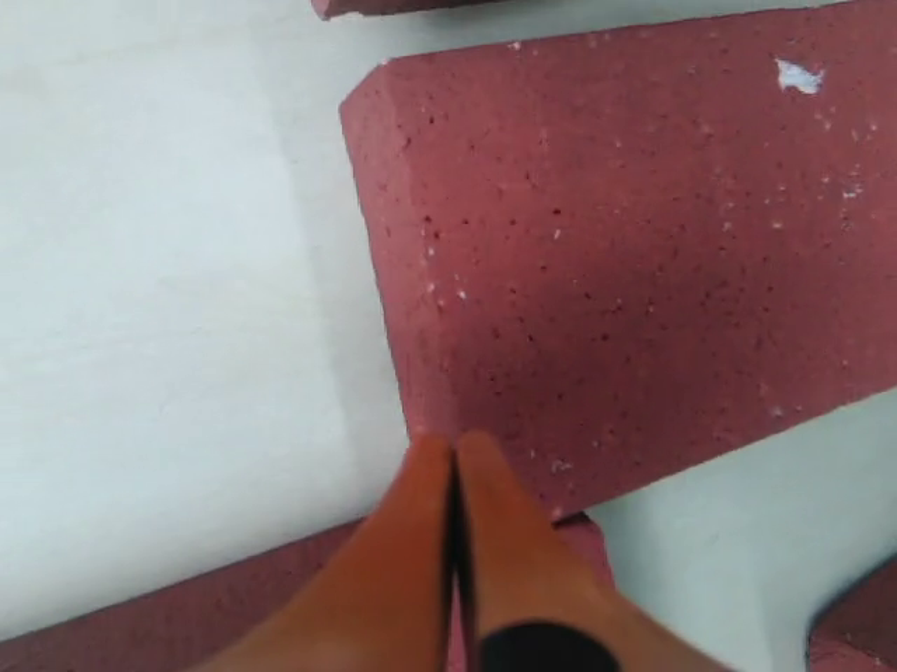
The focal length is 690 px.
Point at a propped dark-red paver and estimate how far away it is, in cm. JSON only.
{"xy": [634, 224], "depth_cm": 17.7}
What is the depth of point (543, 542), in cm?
8.2
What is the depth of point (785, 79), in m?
0.194
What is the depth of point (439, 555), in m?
0.082
